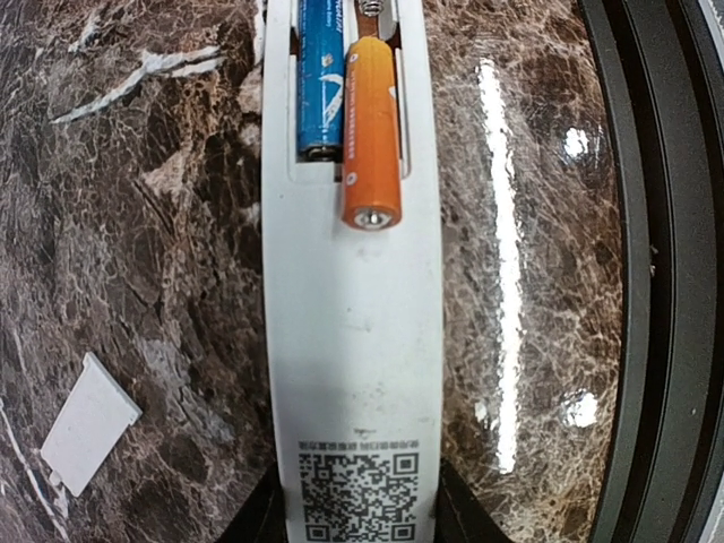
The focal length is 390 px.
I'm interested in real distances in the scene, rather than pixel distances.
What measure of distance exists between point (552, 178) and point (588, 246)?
20 millimetres

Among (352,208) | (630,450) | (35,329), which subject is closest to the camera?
(352,208)

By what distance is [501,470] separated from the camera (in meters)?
0.093

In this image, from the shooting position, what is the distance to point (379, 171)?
64 millimetres

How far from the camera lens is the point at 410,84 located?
7.3cm

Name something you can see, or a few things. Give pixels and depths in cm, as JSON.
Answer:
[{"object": "blue battery", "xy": [320, 79], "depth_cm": 7.3}, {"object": "small white battery cover", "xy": [88, 422], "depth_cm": 10.5}, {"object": "orange-red battery", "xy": [370, 130], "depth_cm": 6.6}, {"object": "remote", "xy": [351, 339], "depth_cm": 7.4}]

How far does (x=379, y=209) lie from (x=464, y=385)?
0.054 meters

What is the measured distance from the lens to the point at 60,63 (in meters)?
0.104

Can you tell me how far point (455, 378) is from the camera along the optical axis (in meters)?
0.093

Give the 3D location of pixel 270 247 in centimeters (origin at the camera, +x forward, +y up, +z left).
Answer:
(7.4, 0.5, 1.6)

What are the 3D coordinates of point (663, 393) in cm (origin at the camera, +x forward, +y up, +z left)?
(8.7, -3.6, -9.3)

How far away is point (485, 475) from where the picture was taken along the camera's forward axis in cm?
9.3

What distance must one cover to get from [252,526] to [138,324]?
68 millimetres

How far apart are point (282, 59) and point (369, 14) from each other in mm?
23

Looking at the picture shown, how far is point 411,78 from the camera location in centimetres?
7.3

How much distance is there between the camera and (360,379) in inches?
2.90

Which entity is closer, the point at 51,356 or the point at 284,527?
the point at 284,527

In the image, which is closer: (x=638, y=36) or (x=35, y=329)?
(x=638, y=36)
